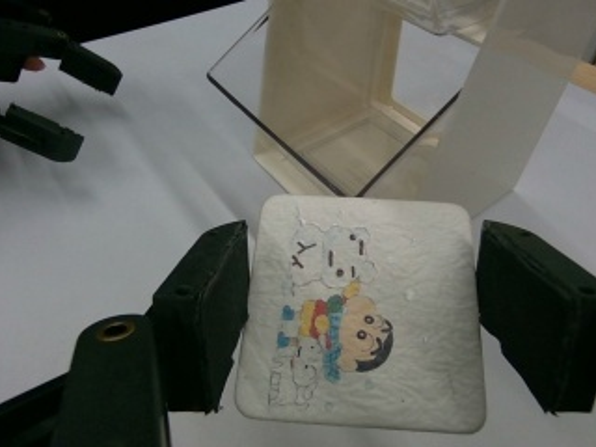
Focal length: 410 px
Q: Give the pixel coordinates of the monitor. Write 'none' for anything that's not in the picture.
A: none
Q: Where in the image can you see the cartoon coaster? Write 'none' for anything that's not in the picture.
A: column 362, row 323
Q: If you measured straight from the spot at pixel column 388, row 386 to the spot at pixel column 272, row 21 with a ruler, what would you get? Report lengths in centimetres.
A: 22.0 centimeters
Q: Is it the spot at pixel column 433, row 207 or the spot at pixel column 578, row 45 that's closer to the camera?
A: the spot at pixel column 433, row 207
